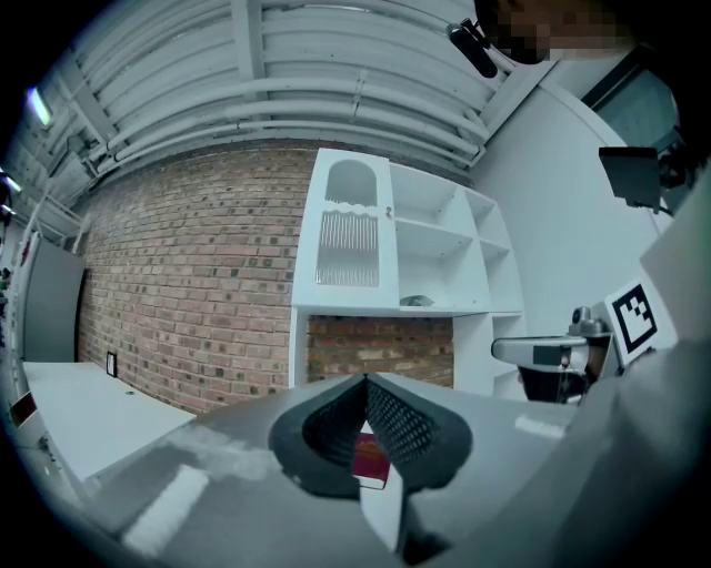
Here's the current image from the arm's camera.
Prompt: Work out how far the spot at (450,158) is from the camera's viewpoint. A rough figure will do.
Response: Around 1157 millimeters

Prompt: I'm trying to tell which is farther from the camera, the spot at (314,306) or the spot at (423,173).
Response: The spot at (423,173)

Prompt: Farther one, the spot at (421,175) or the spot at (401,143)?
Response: The spot at (401,143)

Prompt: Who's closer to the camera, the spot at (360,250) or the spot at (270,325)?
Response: The spot at (360,250)

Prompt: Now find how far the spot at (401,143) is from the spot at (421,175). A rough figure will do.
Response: Around 762 millimeters

